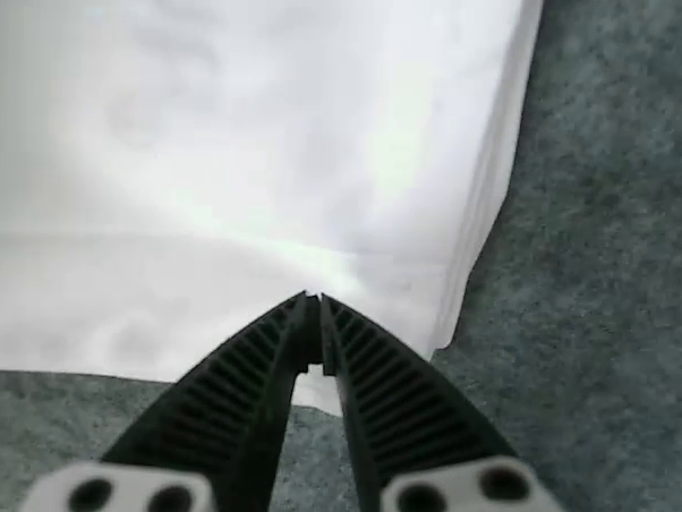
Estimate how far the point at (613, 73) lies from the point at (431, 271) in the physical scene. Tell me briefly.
roughly 2.8 inches

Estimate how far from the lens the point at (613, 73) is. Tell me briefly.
Roughly 5.1 inches.

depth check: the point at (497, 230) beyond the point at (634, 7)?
Yes

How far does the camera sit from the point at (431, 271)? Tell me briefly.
Depth: 6.4 inches.

